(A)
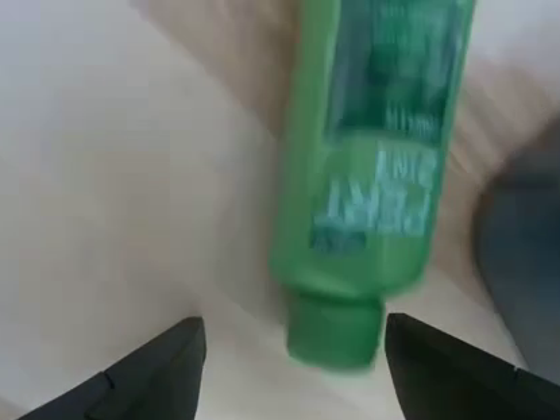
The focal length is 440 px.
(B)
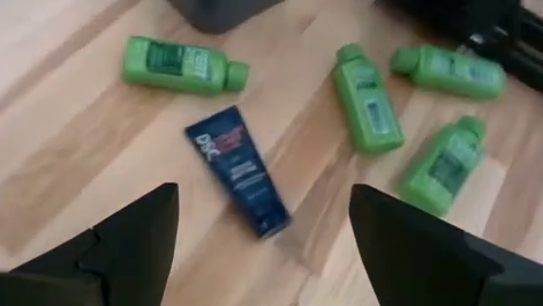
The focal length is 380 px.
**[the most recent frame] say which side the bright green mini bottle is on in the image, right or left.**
left

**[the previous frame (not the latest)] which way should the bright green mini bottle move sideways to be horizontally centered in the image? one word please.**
left

